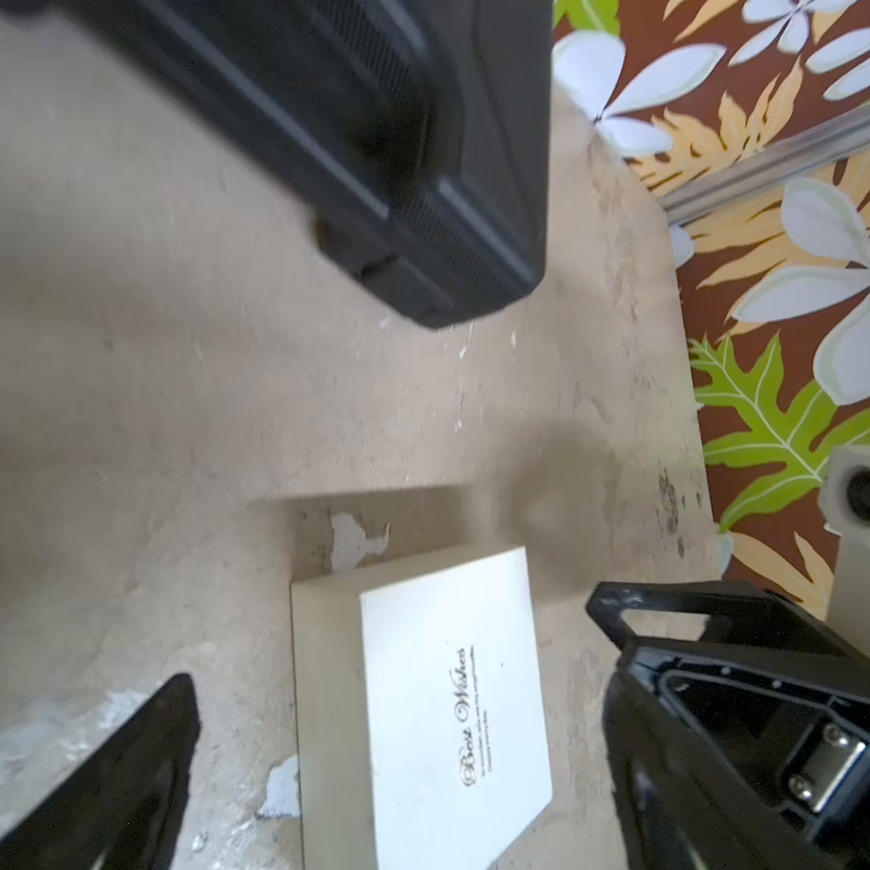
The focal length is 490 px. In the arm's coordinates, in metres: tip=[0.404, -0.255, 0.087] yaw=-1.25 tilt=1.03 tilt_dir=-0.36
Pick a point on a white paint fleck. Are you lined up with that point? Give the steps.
White paint fleck: at (352, 545)
Where the gripper would land if lowered vertically: (230, 659)
Offset right in the image: about 0.046 m
Offset up in the image: about 0.032 m
Image right, in the arm's axes = (cos(yaw), sin(yaw)) = (cos(-1.25), sin(-1.25)) = (0.315, -0.949)
Image up, in the arm's axes = (-sin(yaw), cos(yaw)) = (0.949, 0.315)
Move = offset right * image right + offset up * image up = 0.046 * (0.315, -0.949) + 0.032 * (0.949, 0.315) = (0.045, -0.034) m
Goal = tip + move = (0.404, -0.255) + (0.045, -0.034) = (0.449, -0.289) m
Distance to move = sqrt(0.045^2 + (-0.034)^2) = 0.056 m
Lined up (within 0.02 m)? 0.056 >= 0.02, so no
